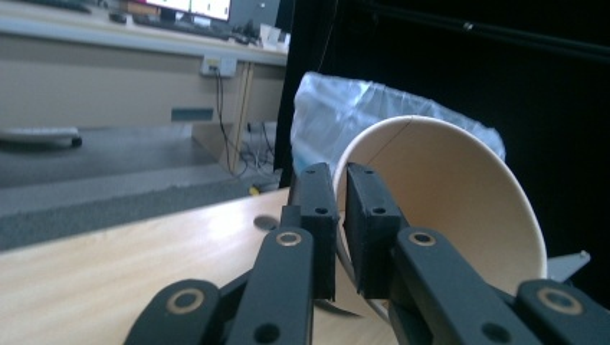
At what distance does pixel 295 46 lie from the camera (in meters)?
1.43

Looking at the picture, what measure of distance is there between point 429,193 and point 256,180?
176.3 centimetres

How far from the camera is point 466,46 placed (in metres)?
1.11

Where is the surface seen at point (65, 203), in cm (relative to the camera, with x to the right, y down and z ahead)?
(-103.1, 13.2, 132.9)

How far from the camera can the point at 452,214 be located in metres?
0.18

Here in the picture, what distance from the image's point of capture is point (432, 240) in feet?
0.23

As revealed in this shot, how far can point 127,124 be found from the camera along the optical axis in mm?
1401

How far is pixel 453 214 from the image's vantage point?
0.575 feet

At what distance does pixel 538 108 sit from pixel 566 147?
0.14 metres

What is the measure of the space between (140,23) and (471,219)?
1.65 metres

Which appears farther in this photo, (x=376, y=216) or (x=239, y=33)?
(x=239, y=33)

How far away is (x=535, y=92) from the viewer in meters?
0.98

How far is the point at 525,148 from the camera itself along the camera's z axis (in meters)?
1.03

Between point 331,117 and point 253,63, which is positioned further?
point 253,63

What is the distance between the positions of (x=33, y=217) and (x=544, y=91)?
1.88m

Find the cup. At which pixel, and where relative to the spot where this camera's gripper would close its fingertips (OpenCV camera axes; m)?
(453, 209), offset (0.074, 0.013, 0.062)

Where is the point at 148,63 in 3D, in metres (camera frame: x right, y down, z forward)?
(-0.671, -0.467, 1.330)

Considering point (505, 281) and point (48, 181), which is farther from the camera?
point (48, 181)
